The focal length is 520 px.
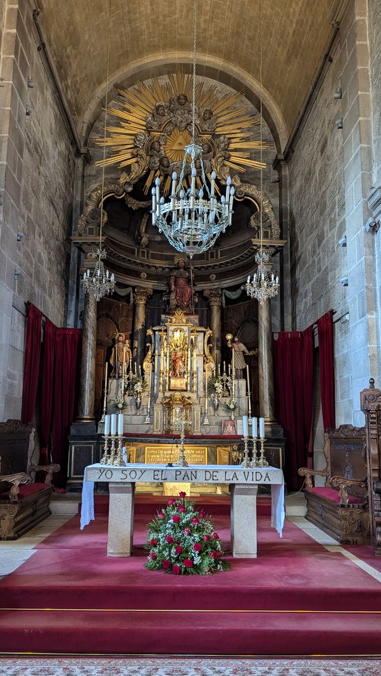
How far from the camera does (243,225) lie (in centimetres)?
1423

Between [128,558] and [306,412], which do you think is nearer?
[128,558]

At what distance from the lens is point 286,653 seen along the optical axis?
160 inches

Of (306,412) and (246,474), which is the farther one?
(306,412)

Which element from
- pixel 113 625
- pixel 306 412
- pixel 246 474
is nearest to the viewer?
pixel 113 625

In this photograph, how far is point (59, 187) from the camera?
12227 millimetres

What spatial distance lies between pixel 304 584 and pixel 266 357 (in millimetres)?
7150

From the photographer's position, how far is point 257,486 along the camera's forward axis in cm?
603

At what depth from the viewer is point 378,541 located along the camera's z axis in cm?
626

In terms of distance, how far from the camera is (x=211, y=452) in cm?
1041

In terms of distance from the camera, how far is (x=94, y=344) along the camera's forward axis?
11.6 m

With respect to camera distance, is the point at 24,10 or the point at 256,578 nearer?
the point at 256,578

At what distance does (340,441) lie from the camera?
8157mm

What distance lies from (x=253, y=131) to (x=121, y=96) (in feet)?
12.9

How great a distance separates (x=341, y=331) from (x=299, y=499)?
340 cm

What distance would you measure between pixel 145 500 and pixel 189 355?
387cm

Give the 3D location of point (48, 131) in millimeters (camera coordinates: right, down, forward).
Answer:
(-3006, -4383, 10960)

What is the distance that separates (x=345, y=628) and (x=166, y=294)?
10322mm

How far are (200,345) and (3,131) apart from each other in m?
6.20

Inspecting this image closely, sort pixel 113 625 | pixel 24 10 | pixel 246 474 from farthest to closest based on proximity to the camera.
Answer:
1. pixel 24 10
2. pixel 246 474
3. pixel 113 625

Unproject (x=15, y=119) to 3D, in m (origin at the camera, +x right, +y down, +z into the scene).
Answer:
(-2.86, -3.58, 8.46)

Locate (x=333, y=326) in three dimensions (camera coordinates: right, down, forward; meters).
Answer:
(2.71, -0.22, 9.83)

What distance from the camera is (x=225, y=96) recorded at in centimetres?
1458
